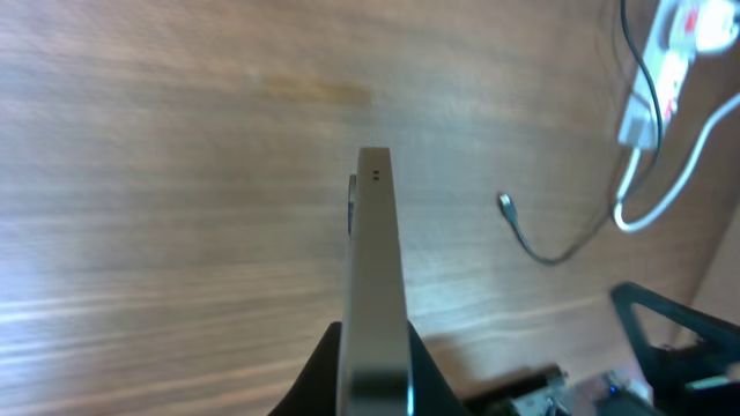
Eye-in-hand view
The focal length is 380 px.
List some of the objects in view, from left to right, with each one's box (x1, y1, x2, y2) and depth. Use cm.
1. black plastic part: [610, 283, 740, 415], 24.4 cm
2. white power strip: [617, 0, 691, 149], 39.5 cm

